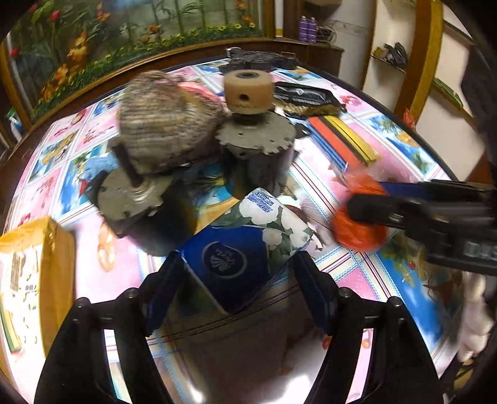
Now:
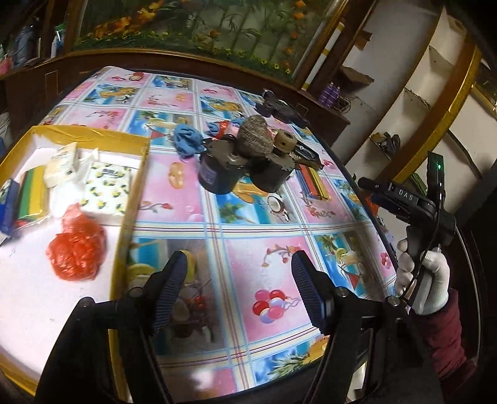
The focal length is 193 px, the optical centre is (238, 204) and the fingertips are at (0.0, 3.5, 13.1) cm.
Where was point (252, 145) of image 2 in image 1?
[144, 150]
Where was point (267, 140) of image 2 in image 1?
[173, 115]
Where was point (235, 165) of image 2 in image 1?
[140, 213]
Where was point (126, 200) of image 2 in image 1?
[39, 319]
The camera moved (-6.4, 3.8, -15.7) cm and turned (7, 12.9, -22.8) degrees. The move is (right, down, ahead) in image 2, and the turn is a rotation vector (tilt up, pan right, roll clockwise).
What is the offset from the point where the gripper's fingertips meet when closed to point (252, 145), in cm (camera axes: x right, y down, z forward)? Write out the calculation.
Match in image 1: (144, 150)
Lens distortion: large, but it has little effect on this depth
With the camera's turn undone = (144, 150) rotated by (-7, -12.9, 22.8) degrees = (117, 125)
Parallax in x = 117 - 252 = -135 px
Pixels from centre = 117 - 238 = -121 px
Depth = (focal length × move right - pixels from centre × move ahead) / parallax = (193 × (-6.4) - (-121) × (-15.7)) / (-135) = (-1235.2 - 1899.7) / (-135) = -3134.9 / (-135) = 23.2 cm
Right of the camera ≈ 1.7 cm
Down from the camera ≈ -7.4 cm
Offset = (right, down, depth) - fingertips = (1.7, -7.4, 23.2) - (0.0, 3.5, 13.1) = (1.7, -10.9, 10.1) cm
Would the fingertips close on that exact spot? no
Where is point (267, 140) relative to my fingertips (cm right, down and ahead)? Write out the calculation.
Match in image 1: (173, 115)
Lens distortion: large, but it has little effect on this depth
With the camera's turn undone = (173, 115) rotated by (-7, -12.9, 22.8) degrees = (164, 109)
Parallax in x = 164 - 267 = -103 px
Pixels from centre = 164 - 238 = -74 px
Depth = (focal length × move right - pixels from centre × move ahead) / parallax = (193 × (-6.4) - (-74) × (-15.7)) / (-103) = (-1235.2 - 1161.8) / (-103) = -2397 / (-103) = 23.3 cm
Right of the camera ≈ 3.6 cm
Down from the camera ≈ -8.2 cm
Offset = (right, down, depth) - fingertips = (3.6, -8.2, 23.3) - (0.0, 3.5, 13.1) = (3.6, -11.7, 10.2) cm
Would the fingertips close on that exact spot? no
